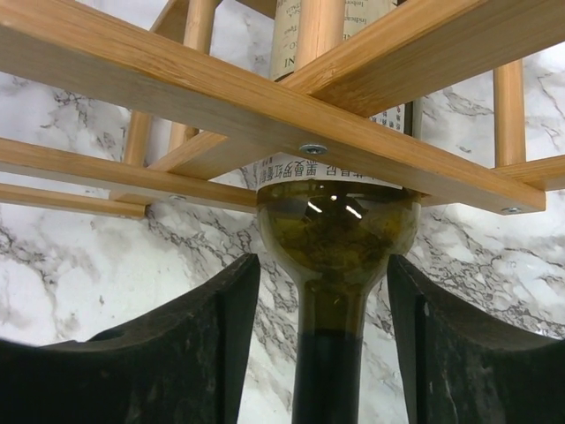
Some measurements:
Q1. Which edge of the photo, right or left, is the rack at (48,41) nearer to?
A1. left

Q2. Is the rack at (48,41) closest to the right or left edge of the photo?
A2. left

